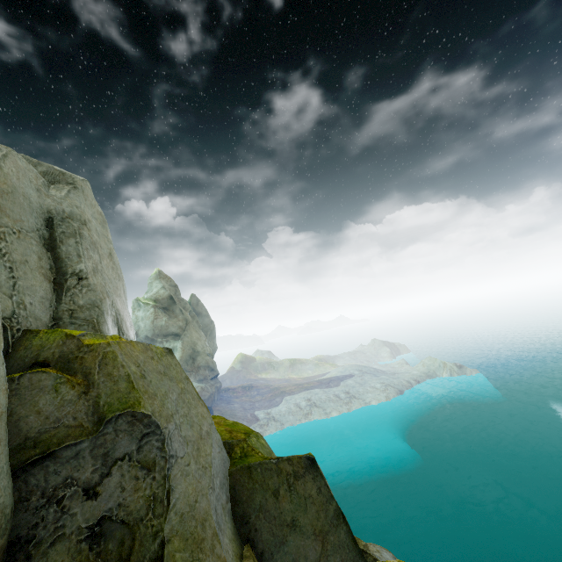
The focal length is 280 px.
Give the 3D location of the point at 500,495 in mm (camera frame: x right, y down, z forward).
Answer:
(27484, 26933, 35250)

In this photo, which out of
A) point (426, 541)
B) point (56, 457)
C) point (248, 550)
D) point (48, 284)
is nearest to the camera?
point (56, 457)

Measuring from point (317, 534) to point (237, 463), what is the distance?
3.31 meters

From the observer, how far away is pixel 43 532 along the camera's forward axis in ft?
17.5

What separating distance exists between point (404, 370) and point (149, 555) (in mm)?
68961

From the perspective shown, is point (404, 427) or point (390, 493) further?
point (404, 427)

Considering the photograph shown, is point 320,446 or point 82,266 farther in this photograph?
point 320,446

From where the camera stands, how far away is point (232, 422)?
506 inches

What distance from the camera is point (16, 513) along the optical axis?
514 centimetres

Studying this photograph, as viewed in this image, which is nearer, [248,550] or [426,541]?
[248,550]

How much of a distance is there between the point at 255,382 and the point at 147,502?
62.4 meters

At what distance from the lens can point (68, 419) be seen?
6.21 metres

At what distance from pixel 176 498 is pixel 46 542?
7.70 feet

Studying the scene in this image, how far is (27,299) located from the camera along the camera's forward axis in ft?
28.4

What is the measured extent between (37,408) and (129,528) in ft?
10.5

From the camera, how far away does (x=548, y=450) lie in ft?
137

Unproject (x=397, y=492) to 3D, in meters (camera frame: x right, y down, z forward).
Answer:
(13.95, 25.32, 33.69)

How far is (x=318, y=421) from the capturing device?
152ft

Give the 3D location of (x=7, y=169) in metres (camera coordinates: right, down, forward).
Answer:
(-8.57, -3.51, 8.80)

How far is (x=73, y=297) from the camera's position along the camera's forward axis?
10219mm

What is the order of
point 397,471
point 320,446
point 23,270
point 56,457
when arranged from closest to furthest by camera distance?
point 56,457 → point 23,270 → point 397,471 → point 320,446

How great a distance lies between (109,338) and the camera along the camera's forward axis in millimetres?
8633

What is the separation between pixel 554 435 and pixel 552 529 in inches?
814
